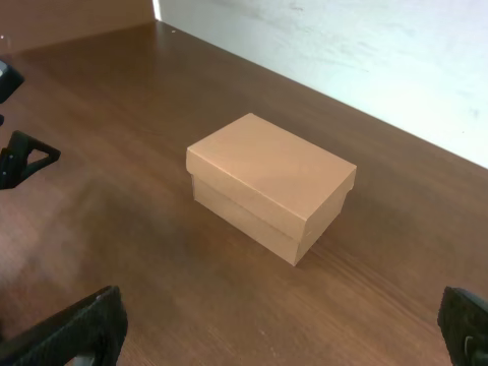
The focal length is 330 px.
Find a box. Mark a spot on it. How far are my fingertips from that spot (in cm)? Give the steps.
Where the fingertips would meet: at (285, 303), depth ≈ 9.5 cm
Box: at (273, 183), depth ≈ 42.1 cm
Forward = object depth - fingertip depth = 42.1 - 9.5 = 32.6 cm
Right of the fingertips ≈ -1.5 cm
Down from the fingertips ≈ -3.3 cm
Distance = sqrt(forward^2 + right^2 + down^2) = sqrt(32.6^2 + (-1.5)^2 + (-3.3)^2) = 32.8 cm
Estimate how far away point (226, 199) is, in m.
0.466
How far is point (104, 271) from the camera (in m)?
0.417
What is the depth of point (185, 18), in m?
1.010
